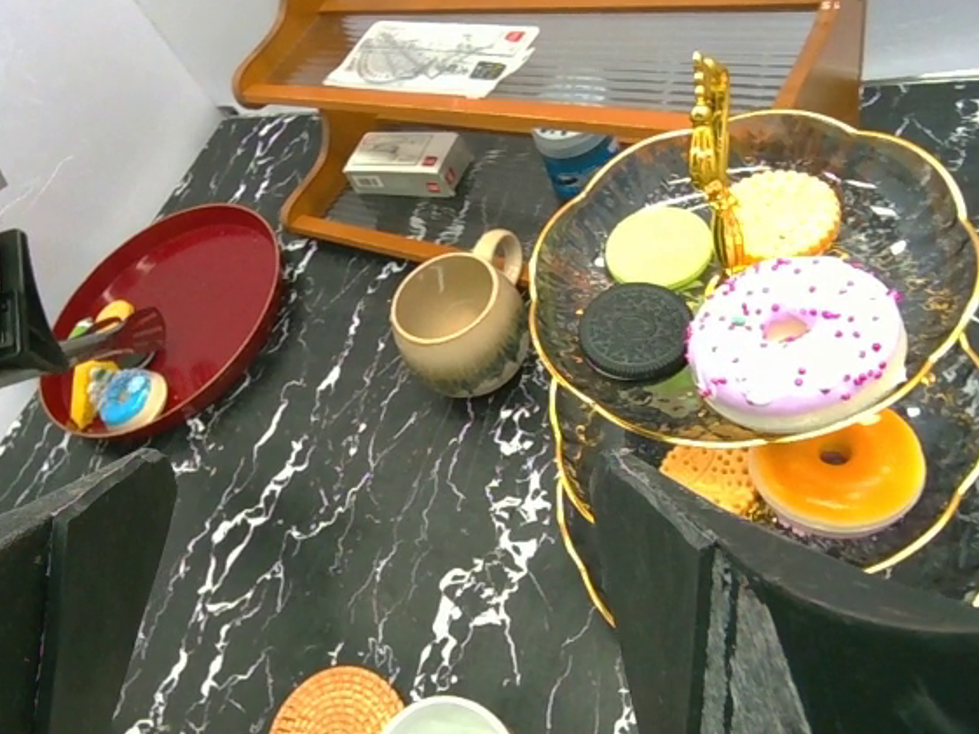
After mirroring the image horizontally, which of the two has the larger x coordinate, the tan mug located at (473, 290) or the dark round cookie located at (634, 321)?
the tan mug
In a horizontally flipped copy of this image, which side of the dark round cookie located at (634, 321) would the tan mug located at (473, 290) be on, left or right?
right
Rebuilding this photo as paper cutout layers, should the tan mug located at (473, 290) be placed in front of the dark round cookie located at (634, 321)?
no
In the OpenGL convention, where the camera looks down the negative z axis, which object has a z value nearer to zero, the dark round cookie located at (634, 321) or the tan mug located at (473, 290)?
the dark round cookie
